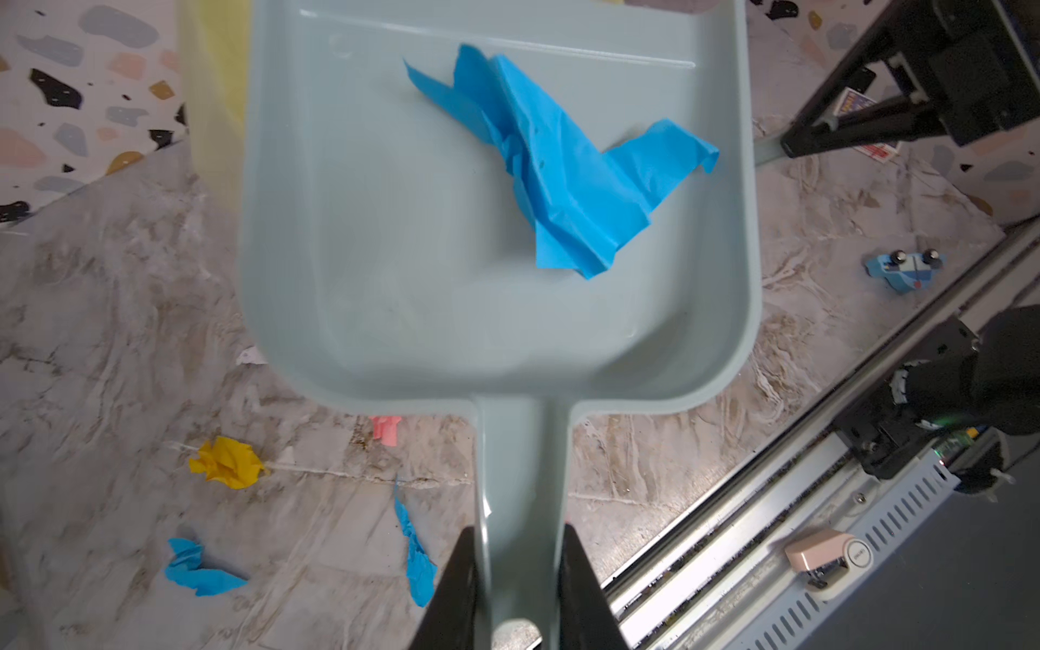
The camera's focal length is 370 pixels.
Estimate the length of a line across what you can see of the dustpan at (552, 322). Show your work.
Physical span ≈ 11.7 cm
Endpoints: (247, 322), (758, 322)
Span in the image = 758 - 247 = 511 px
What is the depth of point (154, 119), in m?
0.476
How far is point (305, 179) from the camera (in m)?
0.099
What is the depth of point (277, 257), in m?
0.086
